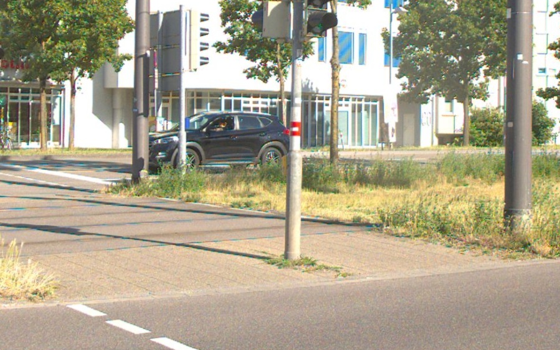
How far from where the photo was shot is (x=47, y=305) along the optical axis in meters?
8.11

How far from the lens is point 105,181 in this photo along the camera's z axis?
23.6 metres

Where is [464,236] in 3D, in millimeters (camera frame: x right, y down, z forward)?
(2274, 722, 12477)

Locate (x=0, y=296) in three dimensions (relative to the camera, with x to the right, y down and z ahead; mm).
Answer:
(-2237, 917, 8136)

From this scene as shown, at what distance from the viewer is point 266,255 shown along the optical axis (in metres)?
10.8

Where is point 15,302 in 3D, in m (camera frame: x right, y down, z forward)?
(-2.10, 0.96, 8.08)

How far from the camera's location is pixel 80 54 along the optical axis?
35816 mm

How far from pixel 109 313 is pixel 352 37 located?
1987 inches

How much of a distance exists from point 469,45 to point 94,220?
116ft

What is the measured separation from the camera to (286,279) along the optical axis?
9508 millimetres

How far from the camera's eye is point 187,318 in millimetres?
7613

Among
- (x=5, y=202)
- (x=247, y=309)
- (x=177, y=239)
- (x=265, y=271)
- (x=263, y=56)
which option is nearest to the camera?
(x=247, y=309)

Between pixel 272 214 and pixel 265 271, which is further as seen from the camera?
pixel 272 214

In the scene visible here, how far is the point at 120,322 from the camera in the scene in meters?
7.39

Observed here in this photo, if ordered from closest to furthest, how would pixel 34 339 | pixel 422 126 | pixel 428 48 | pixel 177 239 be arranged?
pixel 34 339 < pixel 177 239 < pixel 428 48 < pixel 422 126

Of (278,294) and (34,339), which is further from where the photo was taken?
(278,294)

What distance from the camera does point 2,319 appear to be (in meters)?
7.52

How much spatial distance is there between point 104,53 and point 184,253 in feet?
108

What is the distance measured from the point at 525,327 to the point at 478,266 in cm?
302

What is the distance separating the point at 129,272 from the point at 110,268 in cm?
35

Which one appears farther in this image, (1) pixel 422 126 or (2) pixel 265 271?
(1) pixel 422 126

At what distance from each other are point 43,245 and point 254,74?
31933 millimetres

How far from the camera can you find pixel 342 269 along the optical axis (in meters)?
10.1
